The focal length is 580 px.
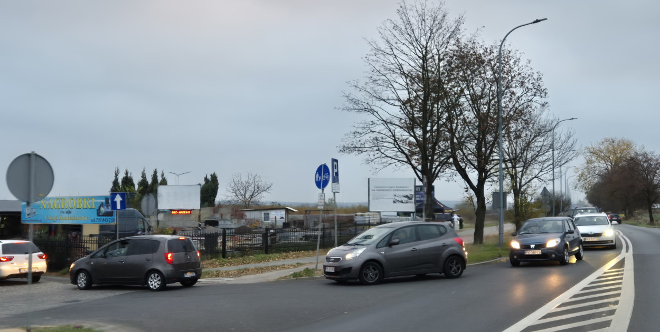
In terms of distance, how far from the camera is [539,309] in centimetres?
976

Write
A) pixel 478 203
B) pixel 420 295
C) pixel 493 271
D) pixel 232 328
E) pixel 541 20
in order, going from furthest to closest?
pixel 478 203 → pixel 541 20 → pixel 493 271 → pixel 420 295 → pixel 232 328

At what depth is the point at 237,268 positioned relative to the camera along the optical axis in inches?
830

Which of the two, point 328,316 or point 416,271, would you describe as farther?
point 416,271

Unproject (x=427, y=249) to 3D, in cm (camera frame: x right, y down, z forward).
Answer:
(257, 220, 1522)

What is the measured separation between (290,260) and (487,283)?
11.7 metres

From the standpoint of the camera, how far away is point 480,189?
31281 millimetres

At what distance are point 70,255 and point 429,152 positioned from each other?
15.6 meters

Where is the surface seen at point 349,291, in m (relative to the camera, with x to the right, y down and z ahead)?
(0.44, 2.91, 13.38)

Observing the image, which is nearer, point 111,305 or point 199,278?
point 111,305

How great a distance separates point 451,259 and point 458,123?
1446 cm

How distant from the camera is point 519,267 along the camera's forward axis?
18344 mm

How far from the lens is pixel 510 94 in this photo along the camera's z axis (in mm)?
30547

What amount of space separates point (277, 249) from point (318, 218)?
2446cm

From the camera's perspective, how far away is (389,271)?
48.6 feet

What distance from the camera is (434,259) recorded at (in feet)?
50.0

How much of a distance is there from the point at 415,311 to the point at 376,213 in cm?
5163

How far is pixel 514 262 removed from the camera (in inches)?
727

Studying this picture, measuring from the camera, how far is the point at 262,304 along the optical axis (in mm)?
11445

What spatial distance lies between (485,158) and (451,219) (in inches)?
1037

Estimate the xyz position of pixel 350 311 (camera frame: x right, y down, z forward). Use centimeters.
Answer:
(37, 263, 1047)

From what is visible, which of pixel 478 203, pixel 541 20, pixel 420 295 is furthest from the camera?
pixel 478 203

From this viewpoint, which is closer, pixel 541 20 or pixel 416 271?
pixel 416 271
